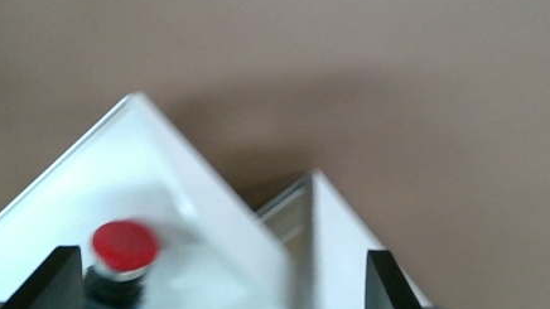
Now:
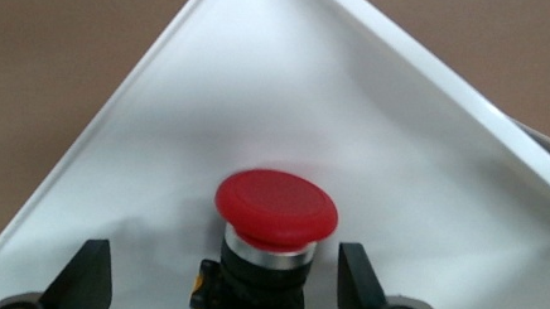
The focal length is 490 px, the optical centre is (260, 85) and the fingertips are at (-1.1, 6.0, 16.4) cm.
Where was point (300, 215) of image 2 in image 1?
[133, 253]
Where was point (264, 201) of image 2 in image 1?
[115, 243]
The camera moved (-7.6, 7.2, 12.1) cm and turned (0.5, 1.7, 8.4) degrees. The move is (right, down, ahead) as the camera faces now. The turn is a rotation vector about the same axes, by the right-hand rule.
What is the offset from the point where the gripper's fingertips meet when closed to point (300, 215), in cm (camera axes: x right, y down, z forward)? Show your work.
In image 1: (133, 253)
Lens distortion: small
Without the rotation = (133, 253) rotated by (-0.5, -1.7, -8.4) degrees = (144, 277)
Disparity in x = 144 − 300 = -156 px
Pixels from centre = 144 − 260 = -116 px
Depth = (focal length × move right − pixels from centre × move ahead) ÷ disparity = (490 × (-7.6) − (-116) × 12.1) ÷ (-156) = (-3724 − (-1403.6)) ÷ (-156) = -2320.4 ÷ (-156) = 14.9 cm
Right of the camera = (x − centre x) × depth ÷ focal length = (300 − 260) × 14.9 ÷ 490 = 1.2 cm
Down from the camera = (y − centre y) × depth ÷ focal length = (215 − 85) × 14.9 ÷ 490 = 4.0 cm
Offset = (right, down, depth) − fingertips = (1.2, 4.0, 14.9) − (-1.1, 6.0, 16.4) = (2.3, -2.0, -1.5) cm
If I closed now, would that point be between the fingertips? no
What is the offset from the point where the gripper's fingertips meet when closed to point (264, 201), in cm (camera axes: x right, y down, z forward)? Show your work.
In image 1: (115, 243)
Lens distortion: small
Without the rotation = (115, 243) rotated by (-0.5, -1.7, -8.4) degrees = (124, 270)
Disparity in x = 124 − 264 = -140 px
Pixels from centre = 124 − 260 = -136 px
Depth = (focal length × move right − pixels from centre × move ahead) ÷ disparity = (490 × (-7.6) − (-136) × 12.1) ÷ (-140) = (-3724 − (-1645.6)) ÷ (-140) = -2078.4 ÷ (-140) = 14.8 cm
Right of the camera = (x − centre x) × depth ÷ focal length = (264 − 260) × 14.8 ÷ 490 = 0.1 cm
Down from the camera = (y − centre y) × depth ÷ focal length = (201 − 85) × 14.8 ÷ 490 = 3.5 cm
Offset = (right, down, depth) − fingertips = (0.1, 3.5, 14.8) − (-1.1, 6.0, 16.4) = (1.2, -2.5, -1.6) cm
If I closed now, would that point be between the fingertips? no
